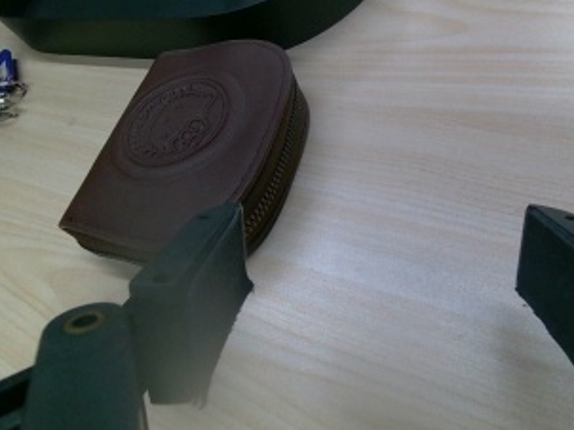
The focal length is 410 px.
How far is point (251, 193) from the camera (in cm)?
14.8
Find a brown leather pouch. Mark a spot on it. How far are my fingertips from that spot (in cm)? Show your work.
Where the fingertips would meet: pixel (378, 227), depth ≈ 11.2 cm
Brown leather pouch: pixel (204, 147), depth ≈ 16.1 cm
Ahead = object depth - fingertip depth = 16.1 - 11.2 = 4.9 cm
Right of the fingertips ≈ -6.4 cm
Down from the fingertips ≈ -2.8 cm
Straight-line distance = √(ahead² + right² + down²) = √(4.9² + (-6.4)² + (-2.8)²) = 8.5 cm
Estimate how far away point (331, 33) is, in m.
0.217
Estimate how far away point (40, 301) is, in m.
0.179
